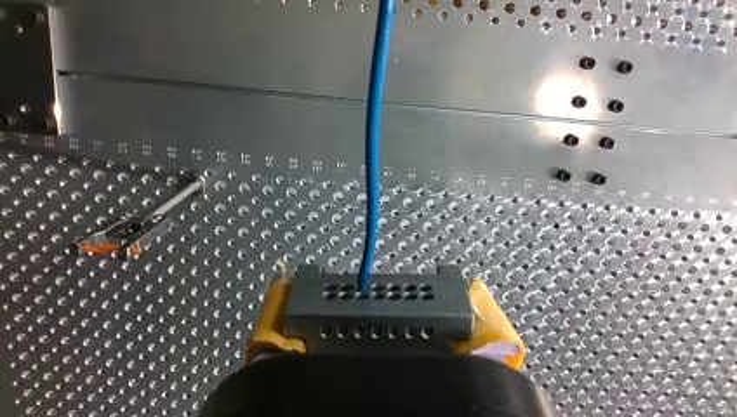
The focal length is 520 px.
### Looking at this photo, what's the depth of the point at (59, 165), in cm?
43.6 centimeters

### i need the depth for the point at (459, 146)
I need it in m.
0.435 meters

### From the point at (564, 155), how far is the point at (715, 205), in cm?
14.2 centimeters

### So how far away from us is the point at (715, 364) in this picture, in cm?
50.0 centimeters

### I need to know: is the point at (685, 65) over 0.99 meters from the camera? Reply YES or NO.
NO

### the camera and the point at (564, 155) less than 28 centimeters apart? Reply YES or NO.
NO

